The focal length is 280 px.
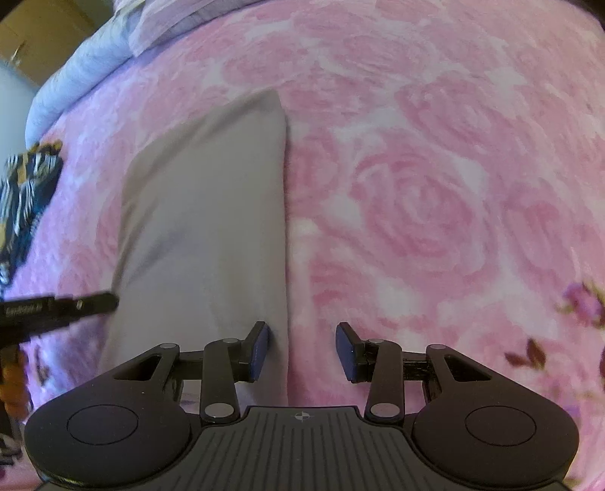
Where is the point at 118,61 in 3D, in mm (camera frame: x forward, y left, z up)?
(475, 463, 507)

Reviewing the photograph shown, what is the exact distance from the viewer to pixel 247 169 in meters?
0.214

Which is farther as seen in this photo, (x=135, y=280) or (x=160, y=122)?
(x=160, y=122)

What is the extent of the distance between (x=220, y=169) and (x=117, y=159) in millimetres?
232

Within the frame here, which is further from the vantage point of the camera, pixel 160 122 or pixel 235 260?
pixel 160 122

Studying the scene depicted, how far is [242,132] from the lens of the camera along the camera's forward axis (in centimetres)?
22.5

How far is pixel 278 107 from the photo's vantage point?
22.3 cm

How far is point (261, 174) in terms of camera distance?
210mm

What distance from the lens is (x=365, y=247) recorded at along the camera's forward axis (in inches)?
6.83

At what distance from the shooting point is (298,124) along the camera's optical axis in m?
0.230

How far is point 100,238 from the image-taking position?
0.269 metres

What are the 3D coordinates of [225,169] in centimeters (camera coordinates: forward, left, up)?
(21.6, 6.0, 7.3)

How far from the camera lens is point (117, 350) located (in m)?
0.190

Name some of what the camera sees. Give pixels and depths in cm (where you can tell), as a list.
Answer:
- folded grey garment (203,234): 18.7 cm
- wooden cupboard (34,34)
- pink rose-patterned blanket (416,181): 17.9 cm

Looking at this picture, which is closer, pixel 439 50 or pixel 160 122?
pixel 439 50

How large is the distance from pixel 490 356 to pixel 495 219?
8.8cm

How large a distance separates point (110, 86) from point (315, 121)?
25.03 inches

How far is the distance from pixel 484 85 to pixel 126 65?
30.62 inches
